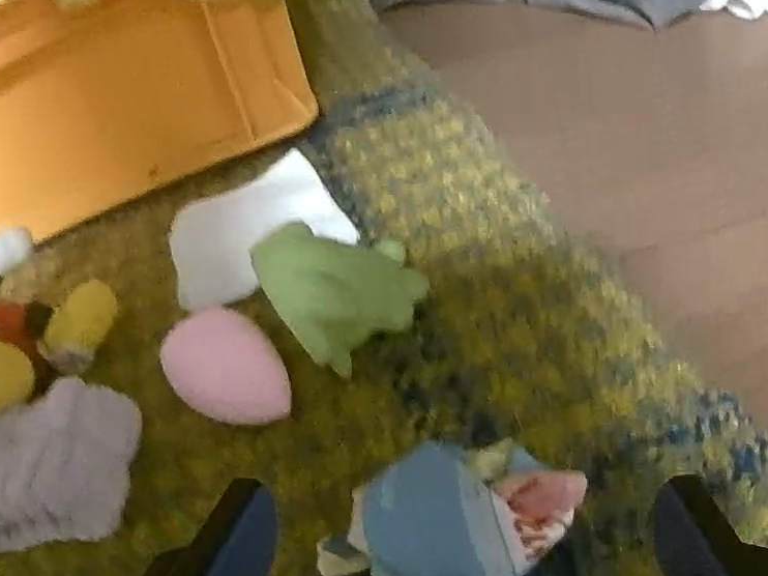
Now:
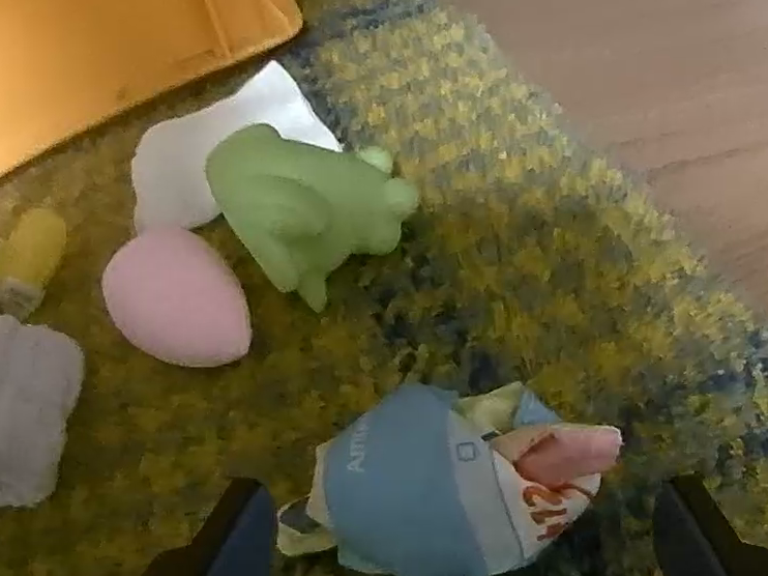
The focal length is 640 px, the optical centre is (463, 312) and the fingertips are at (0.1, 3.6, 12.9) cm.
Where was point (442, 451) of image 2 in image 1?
[453, 492]
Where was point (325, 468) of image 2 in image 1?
[363, 507]
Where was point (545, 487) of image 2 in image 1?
[531, 518]
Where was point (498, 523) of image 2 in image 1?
[496, 547]
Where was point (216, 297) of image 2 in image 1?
[261, 367]
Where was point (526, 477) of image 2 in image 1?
[516, 510]
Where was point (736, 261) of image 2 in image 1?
[693, 334]
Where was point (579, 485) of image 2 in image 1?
[557, 517]
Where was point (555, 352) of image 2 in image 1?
[541, 413]
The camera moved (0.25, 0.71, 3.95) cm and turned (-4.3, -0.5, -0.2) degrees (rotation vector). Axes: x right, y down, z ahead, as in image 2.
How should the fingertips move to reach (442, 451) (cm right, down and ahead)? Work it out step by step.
In image 1: (453, 492)
Lens distortion: small
Corrected for the turn = (453, 492) rotated by (4.3, 0.5, 0.2) degrees = (458, 441)
Shift in x = 458 - 442 = 16 px
Pixels from centre = 458 - 463 = -5 px
Depth = (focal length × move right - pixels from centre × move ahead) / shift = (640 × 0.25 - (-5) × 3.95) / 16 = (160 - (-19.75)) / 16 = 179.75 / 16 = 11.2 cm
Right of the camera = (x - centre x) × depth / focal length = (442 - 463) × 11.2 / 640 = -0.4 cm
Down from the camera = (y - centre y) × depth / focal length = (451 - 312) × 11.2 / 640 = 2.4 cm
Offset = (right, down, depth) - fingertips = (-0.4, 2.4, 11.2) - (0.1, 3.6, 12.9) = (-0.5, -1.2, -1.7) cm
Is that point where the fingertips would close? maybe
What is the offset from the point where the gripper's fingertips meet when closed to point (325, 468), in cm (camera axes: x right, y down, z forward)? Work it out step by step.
In image 1: (363, 507)
Lens distortion: small
Corrected for the turn = (363, 507) rotated by (4.3, 0.5, 0.2) degrees = (370, 455)
Shift in x = 370 - 325 = 45 px
Pixels from centre = 370 - 463 = -93 px
Depth = (focal length × move right - pixels from centre × move ahead) / shift = (640 × 0.25 - (-93) × 3.95) / 45 = (160 - (-367.35)) / 45 = 527.35 / 45 = 11.7 cm
Right of the camera ≈ -2.6 cm
Down from the camera ≈ 3.0 cm
Offset = (right, down, depth) - fingertips = (-2.6, 3.0, 11.7) - (0.1, 3.6, 12.9) = (-2.7, -0.6, -1.2) cm
Is that point where the fingertips would close? maybe
